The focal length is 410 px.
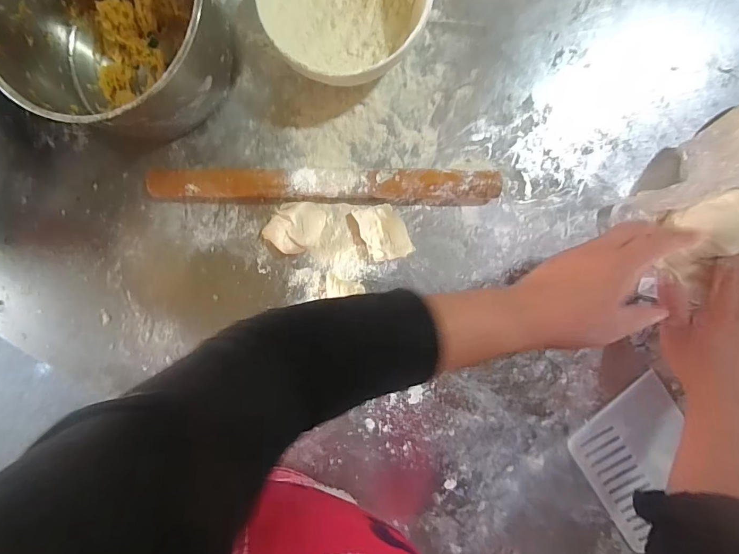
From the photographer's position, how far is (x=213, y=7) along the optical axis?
368mm

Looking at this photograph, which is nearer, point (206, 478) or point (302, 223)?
point (206, 478)

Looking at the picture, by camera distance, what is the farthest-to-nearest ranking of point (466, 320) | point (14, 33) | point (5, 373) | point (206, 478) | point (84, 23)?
point (5, 373)
point (84, 23)
point (14, 33)
point (466, 320)
point (206, 478)

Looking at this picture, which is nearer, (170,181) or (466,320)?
(466,320)

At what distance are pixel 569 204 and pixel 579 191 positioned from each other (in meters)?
0.016

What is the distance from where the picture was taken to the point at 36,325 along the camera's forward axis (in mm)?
466

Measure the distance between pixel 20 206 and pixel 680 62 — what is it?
0.729 meters

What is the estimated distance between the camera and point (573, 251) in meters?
0.351

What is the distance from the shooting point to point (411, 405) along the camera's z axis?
46.6 centimetres

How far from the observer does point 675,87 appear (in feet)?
1.450

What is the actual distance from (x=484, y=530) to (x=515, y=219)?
1.129ft

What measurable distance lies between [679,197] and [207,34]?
1.523 feet

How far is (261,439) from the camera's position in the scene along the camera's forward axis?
27.7 centimetres

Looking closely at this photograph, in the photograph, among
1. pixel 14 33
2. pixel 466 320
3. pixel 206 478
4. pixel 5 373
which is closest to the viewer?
pixel 206 478

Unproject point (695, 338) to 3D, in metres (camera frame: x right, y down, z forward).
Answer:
(0.283, 0.054, 0.389)

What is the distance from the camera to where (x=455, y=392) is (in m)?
0.466

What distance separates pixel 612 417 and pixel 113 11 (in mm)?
666

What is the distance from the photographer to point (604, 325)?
319 mm

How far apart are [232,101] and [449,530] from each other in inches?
21.23

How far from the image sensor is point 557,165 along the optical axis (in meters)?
0.450

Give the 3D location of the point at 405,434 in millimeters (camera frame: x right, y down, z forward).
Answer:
(39, 176, 467)

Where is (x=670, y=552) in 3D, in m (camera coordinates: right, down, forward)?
(0.222, 0.205, 0.329)

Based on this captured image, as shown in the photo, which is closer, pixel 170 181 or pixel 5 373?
pixel 170 181
